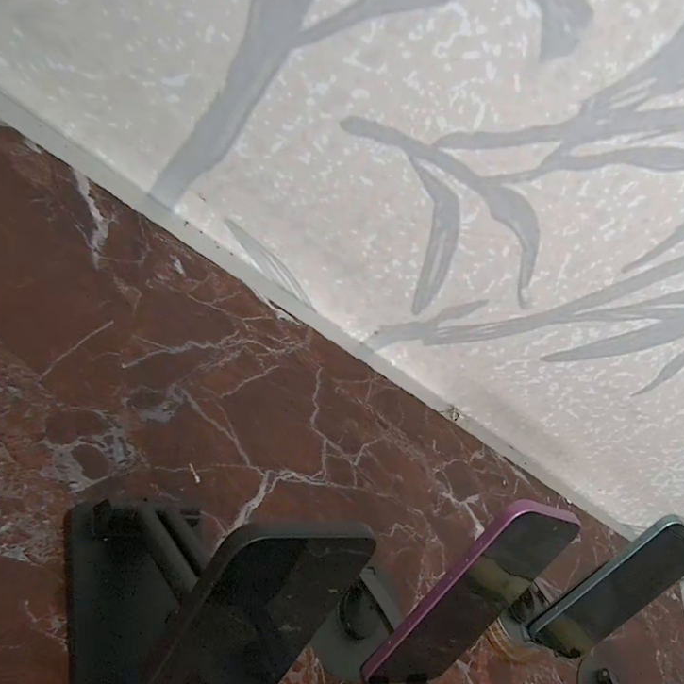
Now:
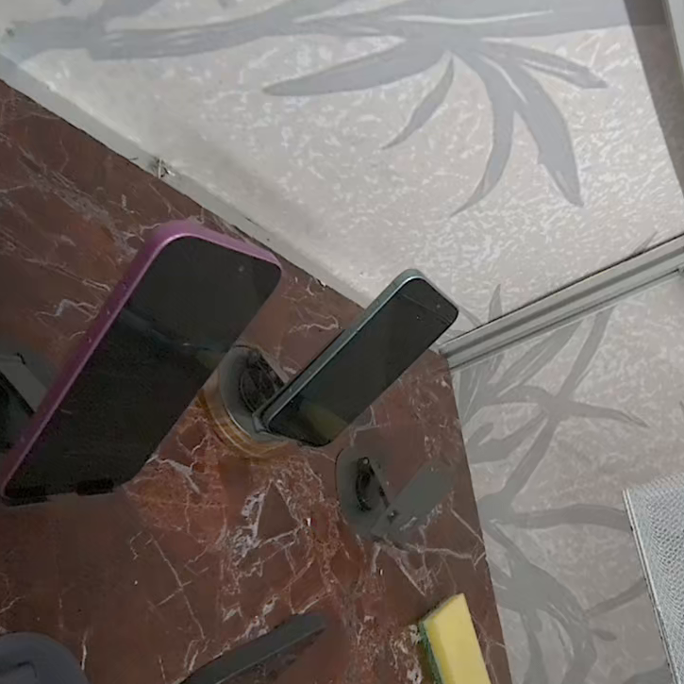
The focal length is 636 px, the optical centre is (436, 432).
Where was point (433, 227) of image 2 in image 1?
[671, 455]
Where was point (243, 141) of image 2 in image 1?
[519, 392]
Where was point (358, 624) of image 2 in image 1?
out of view
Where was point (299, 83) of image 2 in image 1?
[570, 353]
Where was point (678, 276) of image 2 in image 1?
out of view
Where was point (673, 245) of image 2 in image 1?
out of view
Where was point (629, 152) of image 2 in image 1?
out of view
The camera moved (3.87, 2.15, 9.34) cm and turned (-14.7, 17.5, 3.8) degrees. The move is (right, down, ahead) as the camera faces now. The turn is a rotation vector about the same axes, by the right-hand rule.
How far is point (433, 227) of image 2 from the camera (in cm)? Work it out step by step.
Match in image 1: (671, 455)
Lens distortion: small, but non-square pixels can throw off triangulation
Estimated depth ≈ 68.2 cm
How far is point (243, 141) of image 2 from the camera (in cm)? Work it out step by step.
Match in image 1: (519, 392)
Lens distortion: small, but non-square pixels can throw off triangulation
Estimated depth ≈ 52.2 cm
